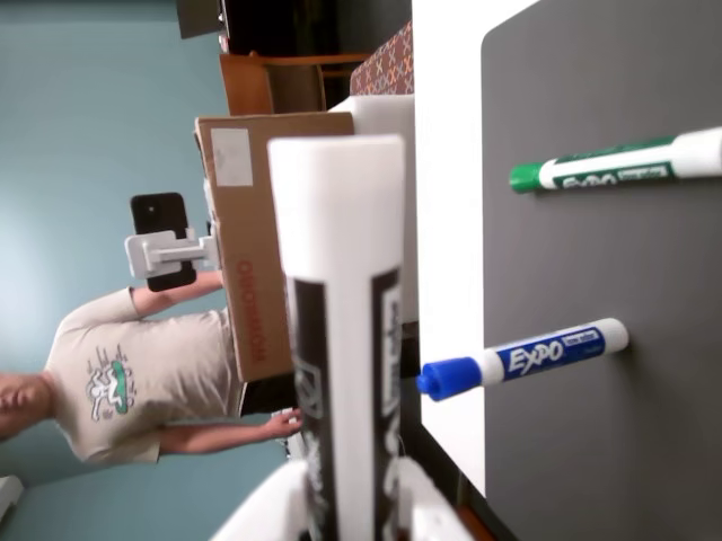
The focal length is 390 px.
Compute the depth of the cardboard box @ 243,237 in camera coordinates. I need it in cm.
The camera is 58.7cm from the cardboard box @ 243,237.

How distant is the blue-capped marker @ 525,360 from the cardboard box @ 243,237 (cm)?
48.4cm

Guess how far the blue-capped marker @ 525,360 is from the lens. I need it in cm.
About 18.6cm.

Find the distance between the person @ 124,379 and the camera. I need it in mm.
997mm from the camera.

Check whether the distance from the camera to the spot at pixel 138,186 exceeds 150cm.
Yes.

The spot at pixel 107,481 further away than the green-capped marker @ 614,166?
Yes.

